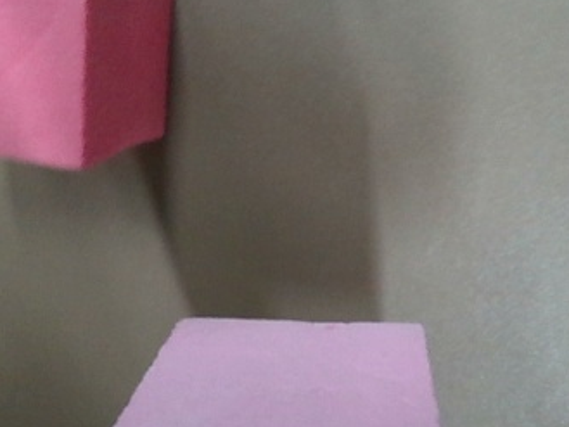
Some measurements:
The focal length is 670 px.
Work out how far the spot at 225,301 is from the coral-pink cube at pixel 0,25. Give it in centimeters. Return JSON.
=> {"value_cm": 12}
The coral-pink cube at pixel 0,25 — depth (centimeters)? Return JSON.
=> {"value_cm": 17}
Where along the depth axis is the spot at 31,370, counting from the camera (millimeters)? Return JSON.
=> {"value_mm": 266}
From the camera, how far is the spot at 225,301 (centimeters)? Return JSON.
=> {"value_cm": 24}
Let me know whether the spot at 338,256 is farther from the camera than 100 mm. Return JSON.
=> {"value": true}
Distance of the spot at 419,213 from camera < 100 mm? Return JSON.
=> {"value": false}
